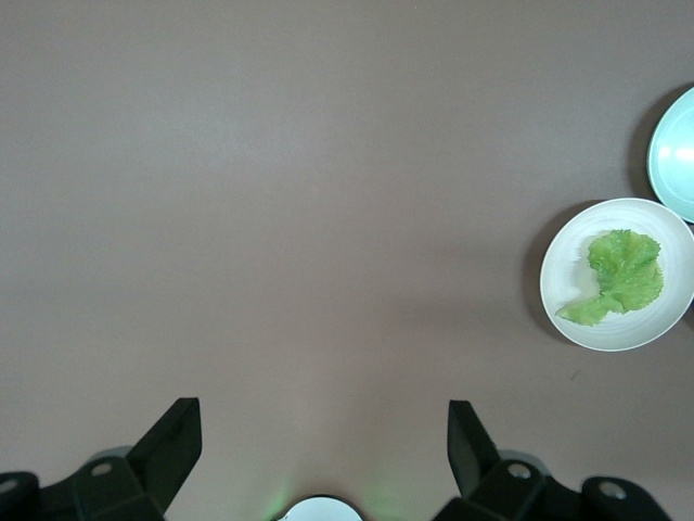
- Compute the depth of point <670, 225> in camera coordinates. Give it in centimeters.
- Point <670, 225> sits 58.6 centimeters from the camera.
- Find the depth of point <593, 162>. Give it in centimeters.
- From the viewpoint of this photo, point <593, 162> is 59.7 centimeters away.
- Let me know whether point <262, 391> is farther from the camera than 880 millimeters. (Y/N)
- N
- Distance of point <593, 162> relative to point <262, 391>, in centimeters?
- The vector from point <262, 391> to point <593, 162> has a length of 60.8 centimeters.
